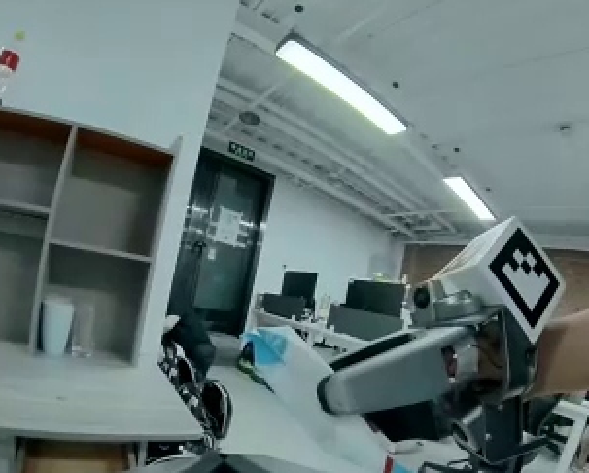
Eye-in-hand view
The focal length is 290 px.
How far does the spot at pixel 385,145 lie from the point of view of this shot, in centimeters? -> Measured from the camera, the spot at pixel 385,145 is 350 centimeters away.
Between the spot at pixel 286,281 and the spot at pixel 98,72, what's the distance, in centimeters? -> The distance from the spot at pixel 286,281 to the spot at pixel 98,72 is 322 centimeters.
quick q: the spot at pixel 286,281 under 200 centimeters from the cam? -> No
